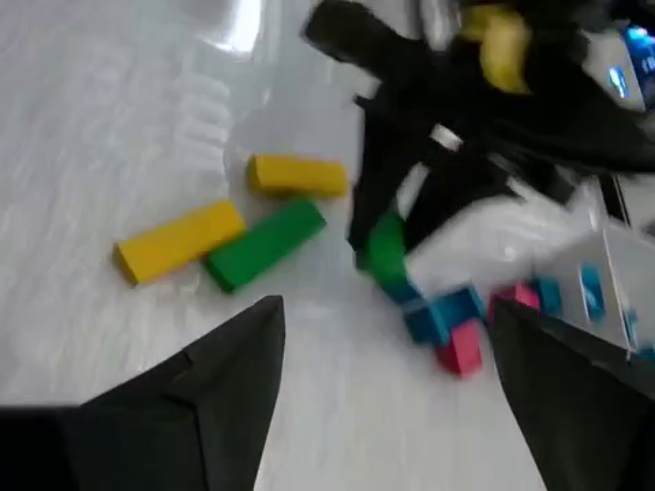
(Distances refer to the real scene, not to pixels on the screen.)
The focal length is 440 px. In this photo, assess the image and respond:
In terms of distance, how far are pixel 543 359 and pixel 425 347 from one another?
0.942 ft

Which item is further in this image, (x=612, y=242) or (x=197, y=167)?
(x=612, y=242)

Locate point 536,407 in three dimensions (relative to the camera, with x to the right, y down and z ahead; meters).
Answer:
(0.040, 0.031, 0.084)

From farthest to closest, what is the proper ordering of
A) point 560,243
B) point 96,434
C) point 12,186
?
1. point 560,243
2. point 12,186
3. point 96,434

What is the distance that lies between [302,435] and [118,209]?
0.589ft

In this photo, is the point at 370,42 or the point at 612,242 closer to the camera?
the point at 370,42

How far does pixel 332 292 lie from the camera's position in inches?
12.99

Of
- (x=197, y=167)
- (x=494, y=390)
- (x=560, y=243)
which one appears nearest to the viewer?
(x=197, y=167)

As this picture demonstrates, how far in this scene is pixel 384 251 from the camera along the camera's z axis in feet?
0.816

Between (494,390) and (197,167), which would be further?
(494,390)

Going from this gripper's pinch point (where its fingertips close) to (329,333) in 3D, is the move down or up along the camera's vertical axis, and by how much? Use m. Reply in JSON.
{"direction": "down", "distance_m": 0.044}

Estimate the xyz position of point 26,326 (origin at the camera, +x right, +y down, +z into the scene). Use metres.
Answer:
(-0.151, 0.041, 0.226)

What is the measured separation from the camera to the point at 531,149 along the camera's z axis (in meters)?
0.194

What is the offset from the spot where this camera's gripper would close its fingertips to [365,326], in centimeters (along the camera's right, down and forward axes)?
(1.5, 4.3, 22.7)

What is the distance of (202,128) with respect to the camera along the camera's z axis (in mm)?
317

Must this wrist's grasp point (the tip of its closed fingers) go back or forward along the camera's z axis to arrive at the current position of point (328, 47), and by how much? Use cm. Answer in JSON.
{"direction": "forward", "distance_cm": 8.1}

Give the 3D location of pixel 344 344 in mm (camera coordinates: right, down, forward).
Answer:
(12, 71, 321)

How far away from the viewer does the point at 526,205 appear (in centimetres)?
51.1

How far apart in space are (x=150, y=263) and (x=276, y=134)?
151 millimetres

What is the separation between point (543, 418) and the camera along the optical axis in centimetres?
8.2

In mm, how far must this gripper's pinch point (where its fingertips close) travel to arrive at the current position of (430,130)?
131

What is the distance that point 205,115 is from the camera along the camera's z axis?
32.2 centimetres

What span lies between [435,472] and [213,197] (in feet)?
0.840

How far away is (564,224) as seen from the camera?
545 millimetres

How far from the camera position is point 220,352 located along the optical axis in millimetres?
77

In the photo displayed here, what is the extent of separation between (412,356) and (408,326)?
0.077 ft

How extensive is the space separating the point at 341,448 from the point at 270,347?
23.0 cm
